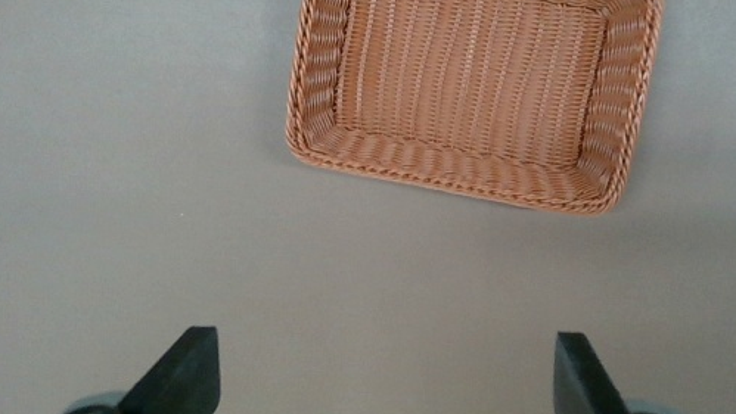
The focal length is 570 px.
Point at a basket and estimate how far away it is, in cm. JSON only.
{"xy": [469, 67], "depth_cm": 61.9}
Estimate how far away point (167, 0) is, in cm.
61.6
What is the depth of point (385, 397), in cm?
67.1
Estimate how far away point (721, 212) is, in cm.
63.4
